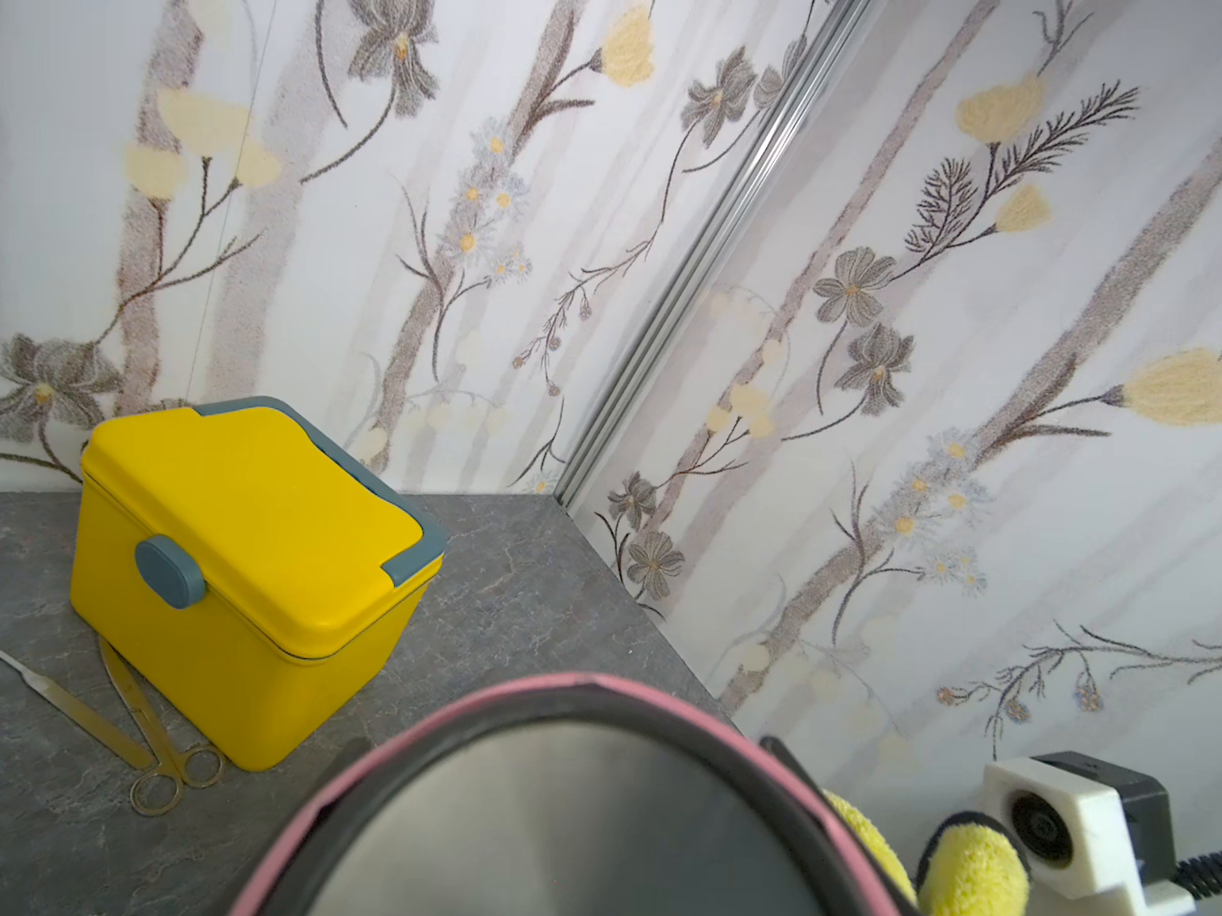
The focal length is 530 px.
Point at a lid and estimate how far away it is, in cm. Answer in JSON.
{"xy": [231, 477], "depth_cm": 36.3}
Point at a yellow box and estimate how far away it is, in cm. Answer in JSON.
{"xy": [257, 563], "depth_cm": 32.2}
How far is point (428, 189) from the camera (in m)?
0.539
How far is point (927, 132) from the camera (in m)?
0.652
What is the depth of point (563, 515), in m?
0.895
